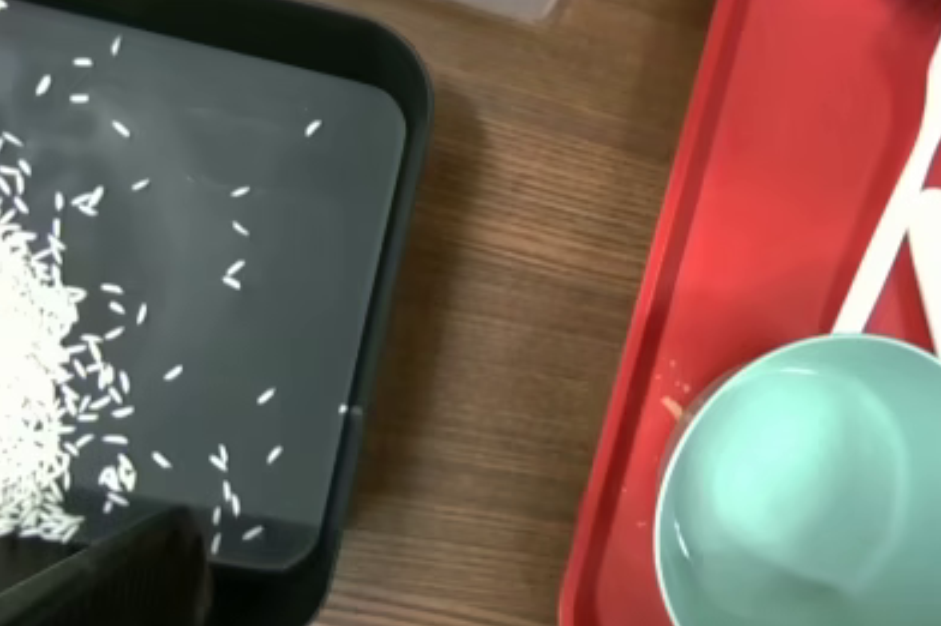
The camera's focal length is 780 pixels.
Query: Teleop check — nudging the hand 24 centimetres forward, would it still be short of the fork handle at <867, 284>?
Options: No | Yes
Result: No
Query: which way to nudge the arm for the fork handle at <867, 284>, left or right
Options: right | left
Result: right
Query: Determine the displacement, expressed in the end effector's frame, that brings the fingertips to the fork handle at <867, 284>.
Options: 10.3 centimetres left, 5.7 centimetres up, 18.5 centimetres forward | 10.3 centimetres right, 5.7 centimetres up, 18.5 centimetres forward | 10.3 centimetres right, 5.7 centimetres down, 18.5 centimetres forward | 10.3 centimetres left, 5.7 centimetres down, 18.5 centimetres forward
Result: 10.3 centimetres right, 5.7 centimetres down, 18.5 centimetres forward
